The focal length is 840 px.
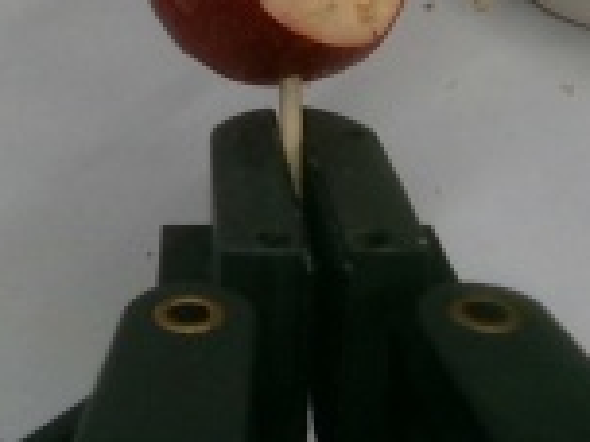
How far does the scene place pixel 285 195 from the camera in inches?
3.34

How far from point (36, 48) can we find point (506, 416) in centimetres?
11.9

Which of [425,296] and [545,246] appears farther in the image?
[545,246]

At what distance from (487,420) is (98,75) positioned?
0.11m

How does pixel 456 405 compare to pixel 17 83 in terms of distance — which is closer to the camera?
pixel 456 405

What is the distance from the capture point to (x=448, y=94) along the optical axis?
6.32 inches

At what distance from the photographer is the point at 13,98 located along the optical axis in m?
0.15

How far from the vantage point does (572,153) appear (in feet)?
0.52

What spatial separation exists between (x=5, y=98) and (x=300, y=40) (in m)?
0.09

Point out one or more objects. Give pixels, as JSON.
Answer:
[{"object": "thin wooden skewer", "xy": [293, 118]}]

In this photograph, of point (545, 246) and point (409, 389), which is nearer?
point (409, 389)

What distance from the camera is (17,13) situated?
0.508ft

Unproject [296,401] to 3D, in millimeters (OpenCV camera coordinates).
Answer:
(0, 16, 79)

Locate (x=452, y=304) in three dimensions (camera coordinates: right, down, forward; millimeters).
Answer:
(13, 7, 73)

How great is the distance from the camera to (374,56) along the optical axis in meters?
0.16

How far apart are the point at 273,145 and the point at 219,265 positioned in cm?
2.1

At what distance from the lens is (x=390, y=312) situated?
0.251 feet

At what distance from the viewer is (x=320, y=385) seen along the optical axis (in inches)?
3.24
